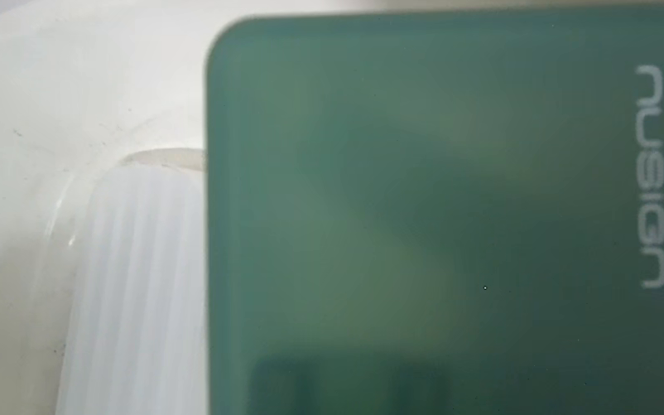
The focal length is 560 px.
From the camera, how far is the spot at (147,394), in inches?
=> About 9.6 inches.
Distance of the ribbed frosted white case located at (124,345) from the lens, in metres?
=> About 0.257 metres.
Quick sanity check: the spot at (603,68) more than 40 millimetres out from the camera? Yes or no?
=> Yes.
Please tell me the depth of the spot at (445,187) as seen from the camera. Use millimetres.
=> About 75 millimetres.
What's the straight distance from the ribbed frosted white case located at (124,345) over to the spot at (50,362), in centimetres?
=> About 5.5 centimetres.
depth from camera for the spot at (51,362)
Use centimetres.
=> About 28.9 centimetres.
